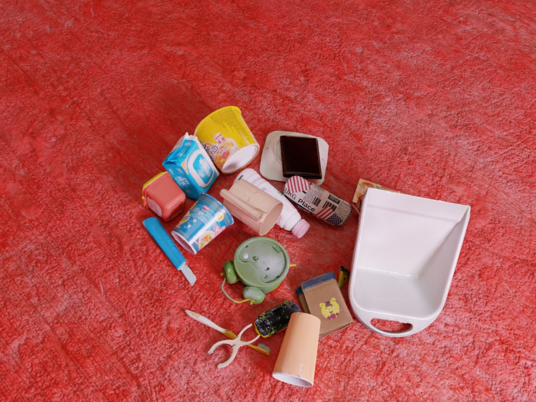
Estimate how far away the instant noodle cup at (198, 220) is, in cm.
110.3
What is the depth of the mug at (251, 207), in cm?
108.0
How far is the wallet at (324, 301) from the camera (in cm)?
103.9
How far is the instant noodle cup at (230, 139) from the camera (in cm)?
121.2
